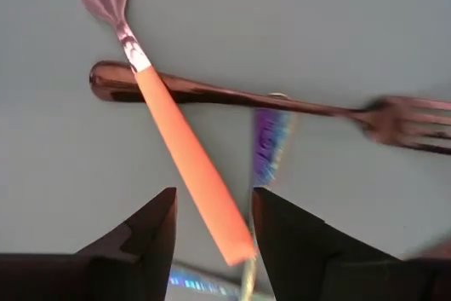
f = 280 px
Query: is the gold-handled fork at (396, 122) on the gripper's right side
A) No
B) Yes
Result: B) Yes
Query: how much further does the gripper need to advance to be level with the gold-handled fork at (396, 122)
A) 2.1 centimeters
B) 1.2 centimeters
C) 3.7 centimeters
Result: C) 3.7 centimeters
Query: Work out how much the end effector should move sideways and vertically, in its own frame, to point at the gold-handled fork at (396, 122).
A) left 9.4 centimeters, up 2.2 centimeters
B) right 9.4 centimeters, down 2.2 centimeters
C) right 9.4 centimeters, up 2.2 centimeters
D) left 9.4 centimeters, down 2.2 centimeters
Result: C) right 9.4 centimeters, up 2.2 centimeters
